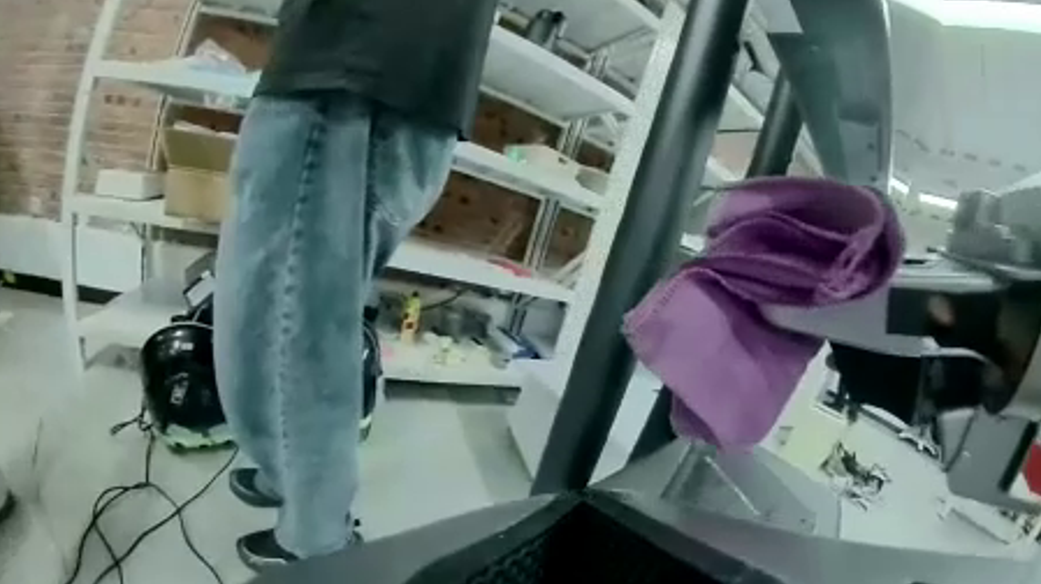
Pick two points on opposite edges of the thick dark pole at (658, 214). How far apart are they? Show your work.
True span ≈ 4.1 cm
Opposite edges: (626, 204), (681, 221)
Apparent span = √((681 - 626)² + (221 - 204)²) = 58 px
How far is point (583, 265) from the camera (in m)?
1.47
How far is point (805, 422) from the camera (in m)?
1.85
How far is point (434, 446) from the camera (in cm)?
114.8
